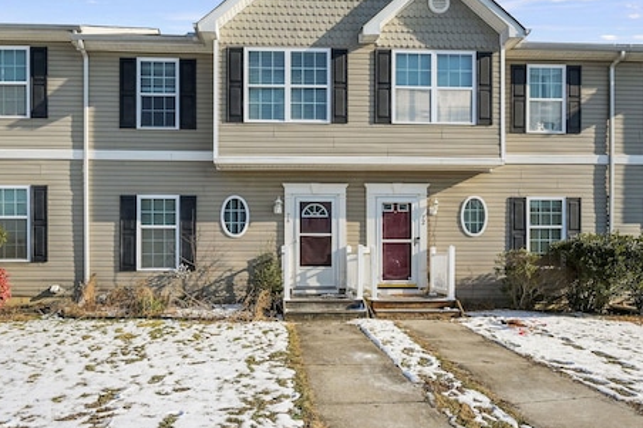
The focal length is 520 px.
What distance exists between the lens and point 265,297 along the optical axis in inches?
416

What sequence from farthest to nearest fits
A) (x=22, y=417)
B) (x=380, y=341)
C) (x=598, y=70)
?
(x=598, y=70) > (x=380, y=341) > (x=22, y=417)

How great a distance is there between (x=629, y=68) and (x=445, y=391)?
387 inches

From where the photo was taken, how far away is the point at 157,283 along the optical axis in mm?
11182

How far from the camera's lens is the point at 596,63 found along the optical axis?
475 inches

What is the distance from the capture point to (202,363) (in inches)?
282

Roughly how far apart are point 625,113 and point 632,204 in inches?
83.4

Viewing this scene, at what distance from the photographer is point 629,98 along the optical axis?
480 inches

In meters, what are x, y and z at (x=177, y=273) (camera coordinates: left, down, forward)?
(3.14, 1.28, 11.19)

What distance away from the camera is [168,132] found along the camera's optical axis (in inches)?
439

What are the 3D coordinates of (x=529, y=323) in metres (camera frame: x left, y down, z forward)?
(-3.98, 2.08, 10.22)

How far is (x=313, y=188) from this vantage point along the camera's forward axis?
11.4 meters

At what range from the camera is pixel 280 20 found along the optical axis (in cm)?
1054

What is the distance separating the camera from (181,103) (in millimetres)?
11121

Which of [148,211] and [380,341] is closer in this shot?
[380,341]

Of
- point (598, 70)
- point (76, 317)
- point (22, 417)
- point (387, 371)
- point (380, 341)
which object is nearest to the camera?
point (22, 417)

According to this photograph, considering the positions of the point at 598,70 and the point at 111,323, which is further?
the point at 598,70

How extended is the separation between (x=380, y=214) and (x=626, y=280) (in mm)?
5149

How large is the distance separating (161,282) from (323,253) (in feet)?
11.8

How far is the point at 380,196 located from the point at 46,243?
24.1 ft

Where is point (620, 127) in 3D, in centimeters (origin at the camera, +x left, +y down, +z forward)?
(-693, -203, 1218)

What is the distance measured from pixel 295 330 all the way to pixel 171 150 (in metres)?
4.83

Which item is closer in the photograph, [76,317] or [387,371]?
[387,371]
